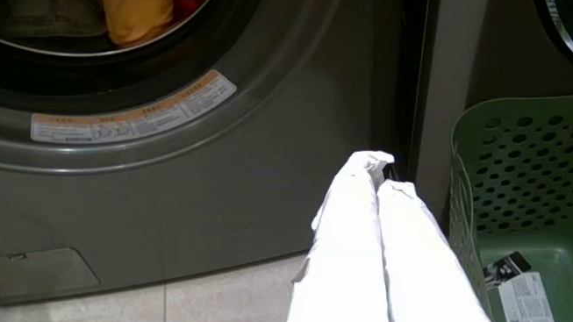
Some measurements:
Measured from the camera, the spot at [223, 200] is 79.3 centimeters away.
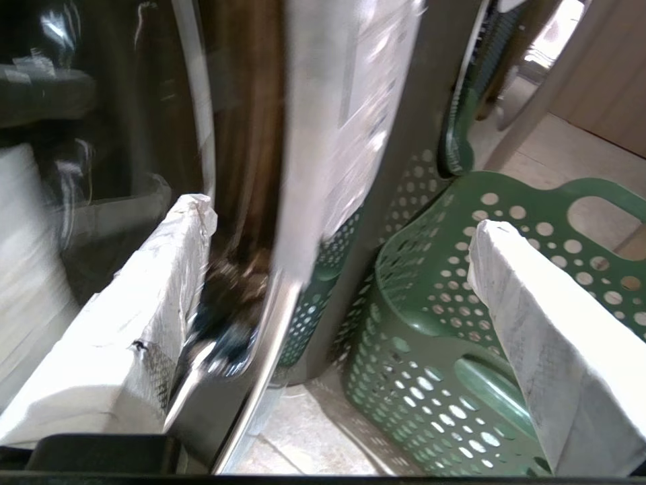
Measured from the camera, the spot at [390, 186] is 42.3 centimeters away.
